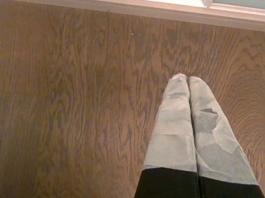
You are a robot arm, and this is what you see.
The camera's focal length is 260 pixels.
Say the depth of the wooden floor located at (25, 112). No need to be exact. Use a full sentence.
From the viewpoint of this photo, the wooden floor located at (25, 112) is 64 centimetres away.

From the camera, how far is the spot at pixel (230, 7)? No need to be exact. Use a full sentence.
The image puts the spot at pixel (230, 7) at a depth of 53 centimetres.

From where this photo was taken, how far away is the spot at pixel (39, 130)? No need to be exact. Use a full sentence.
Relative to the camera, the spot at pixel (39, 130) sits at a depth of 63 centimetres.

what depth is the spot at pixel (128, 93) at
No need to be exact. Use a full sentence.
Seen from the camera, the spot at pixel (128, 93) lies at a depth of 62 centimetres.

